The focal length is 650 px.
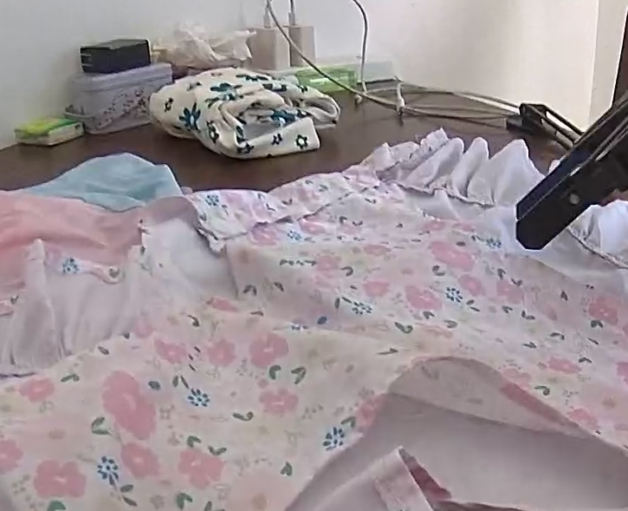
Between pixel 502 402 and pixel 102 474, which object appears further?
pixel 502 402

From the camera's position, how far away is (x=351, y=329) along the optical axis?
0.984 feet

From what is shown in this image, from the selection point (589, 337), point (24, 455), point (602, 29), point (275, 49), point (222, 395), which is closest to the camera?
point (24, 455)

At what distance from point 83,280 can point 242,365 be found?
3.29 inches

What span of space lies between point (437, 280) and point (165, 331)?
14.1cm

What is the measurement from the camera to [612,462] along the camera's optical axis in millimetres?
205

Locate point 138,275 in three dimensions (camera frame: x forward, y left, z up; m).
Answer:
(0.311, 0.086, -0.008)

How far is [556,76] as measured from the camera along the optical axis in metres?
1.29

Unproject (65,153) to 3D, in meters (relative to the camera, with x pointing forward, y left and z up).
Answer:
(0.615, 0.243, 0.112)

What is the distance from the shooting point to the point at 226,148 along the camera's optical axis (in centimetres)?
53.6

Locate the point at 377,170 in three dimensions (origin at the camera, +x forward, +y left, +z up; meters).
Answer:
(0.485, -0.048, 0.065)

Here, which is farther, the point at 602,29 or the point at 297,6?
the point at 602,29

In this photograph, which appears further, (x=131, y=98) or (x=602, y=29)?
(x=602, y=29)

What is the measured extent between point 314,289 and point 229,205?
10.6cm

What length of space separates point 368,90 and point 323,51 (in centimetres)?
13.5

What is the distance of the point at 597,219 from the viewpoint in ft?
1.39

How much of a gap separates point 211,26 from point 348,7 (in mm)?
228

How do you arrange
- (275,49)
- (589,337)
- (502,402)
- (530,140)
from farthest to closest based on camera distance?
(275,49)
(530,140)
(589,337)
(502,402)

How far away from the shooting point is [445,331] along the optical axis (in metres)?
0.30

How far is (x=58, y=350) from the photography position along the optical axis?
263 millimetres

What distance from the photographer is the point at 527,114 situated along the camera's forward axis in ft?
2.26

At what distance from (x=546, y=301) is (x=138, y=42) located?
1.764ft

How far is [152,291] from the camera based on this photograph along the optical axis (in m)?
0.31
